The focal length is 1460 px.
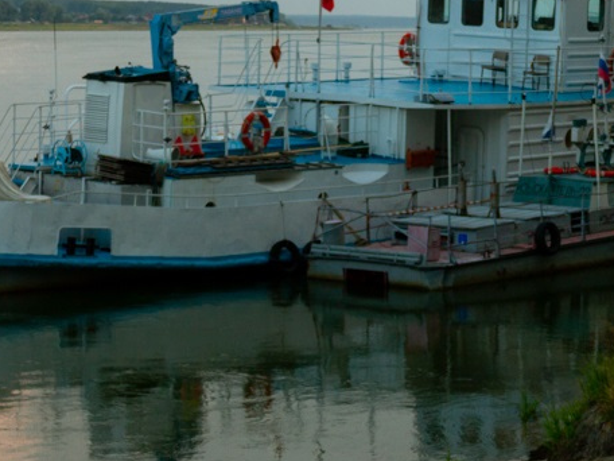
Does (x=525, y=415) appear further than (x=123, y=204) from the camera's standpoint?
No

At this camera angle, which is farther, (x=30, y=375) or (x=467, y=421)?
(x=30, y=375)

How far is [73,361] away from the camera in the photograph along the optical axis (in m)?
19.0

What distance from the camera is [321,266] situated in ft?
75.1

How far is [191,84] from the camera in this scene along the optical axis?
25.6 meters

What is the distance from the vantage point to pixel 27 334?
67.3 ft

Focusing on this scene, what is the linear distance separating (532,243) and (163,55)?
23.3 feet

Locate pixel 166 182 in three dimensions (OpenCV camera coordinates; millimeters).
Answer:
(-2174, -752, 23079)

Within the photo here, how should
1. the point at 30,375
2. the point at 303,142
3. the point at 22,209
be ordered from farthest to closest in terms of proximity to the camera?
1. the point at 303,142
2. the point at 22,209
3. the point at 30,375

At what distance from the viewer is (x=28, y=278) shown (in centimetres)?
2247

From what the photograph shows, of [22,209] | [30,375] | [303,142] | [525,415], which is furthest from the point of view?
[303,142]

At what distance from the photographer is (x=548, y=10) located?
26731 mm

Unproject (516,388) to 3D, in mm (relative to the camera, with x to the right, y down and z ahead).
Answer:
(2400, 1816, 16748)

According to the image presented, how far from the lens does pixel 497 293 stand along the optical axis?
73.1 feet

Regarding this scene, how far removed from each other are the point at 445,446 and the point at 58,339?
763 cm

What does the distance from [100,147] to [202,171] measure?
211 cm

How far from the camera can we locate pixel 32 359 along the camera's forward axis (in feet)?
62.8

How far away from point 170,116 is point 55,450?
996 cm

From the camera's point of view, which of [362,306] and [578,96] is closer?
[362,306]

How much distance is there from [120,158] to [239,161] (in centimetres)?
185

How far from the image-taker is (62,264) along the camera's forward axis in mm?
22089

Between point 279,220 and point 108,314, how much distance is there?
3.28m

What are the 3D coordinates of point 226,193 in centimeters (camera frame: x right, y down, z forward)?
(-126, -59, 2341)
